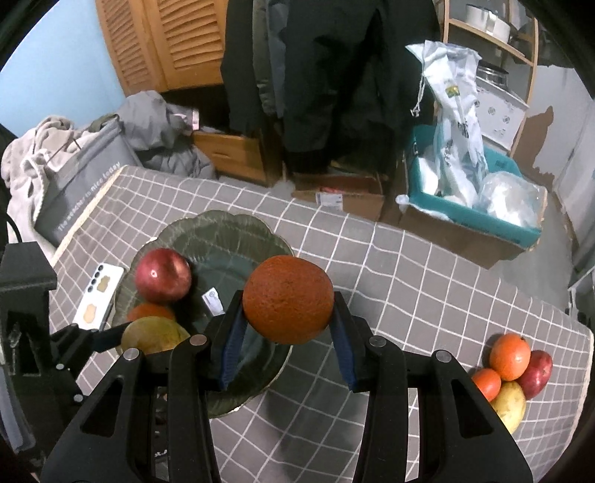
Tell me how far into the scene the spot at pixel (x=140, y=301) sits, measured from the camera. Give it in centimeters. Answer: In this image, the depth of the spot at pixel (x=140, y=301) is roughly 24.7 cm.
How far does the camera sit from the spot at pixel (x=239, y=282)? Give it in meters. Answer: From the lens, the spot at pixel (x=239, y=282) is about 0.278 m away.
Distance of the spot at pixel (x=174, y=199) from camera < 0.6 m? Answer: Yes.
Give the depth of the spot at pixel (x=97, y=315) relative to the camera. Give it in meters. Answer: The z-distance from the camera to the spot at pixel (x=97, y=315) is 0.249 m.
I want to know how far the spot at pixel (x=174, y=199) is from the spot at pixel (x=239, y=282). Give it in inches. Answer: A string stretched from the spot at pixel (x=174, y=199) to the spot at pixel (x=239, y=282) would measure 8.1 in.
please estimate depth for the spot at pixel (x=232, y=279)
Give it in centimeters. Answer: In this image, the depth of the spot at pixel (x=232, y=279) is roughly 28.2 cm.
